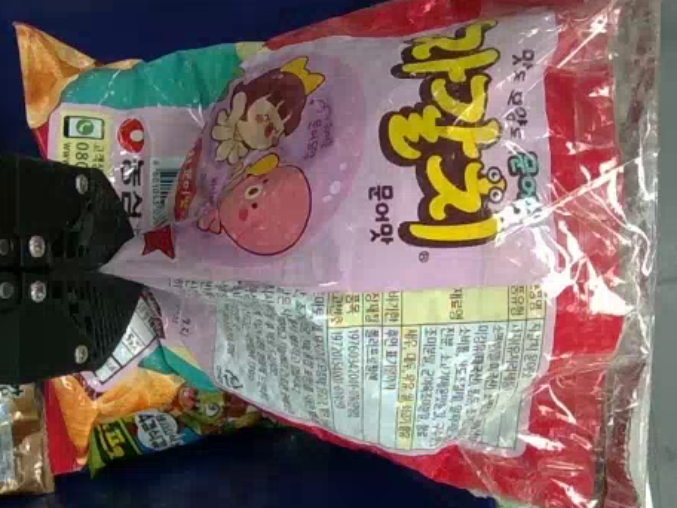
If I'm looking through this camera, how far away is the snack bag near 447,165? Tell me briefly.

It's about 12.8 centimetres away.

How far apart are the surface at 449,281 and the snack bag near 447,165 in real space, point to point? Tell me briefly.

Close to 2.5 centimetres.

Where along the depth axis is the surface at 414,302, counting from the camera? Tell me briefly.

Estimated at 13.0 centimetres.

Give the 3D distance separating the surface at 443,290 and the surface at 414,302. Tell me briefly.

Straight line: 0.7 centimetres.

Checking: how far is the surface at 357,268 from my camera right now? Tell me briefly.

12.7 centimetres or so.

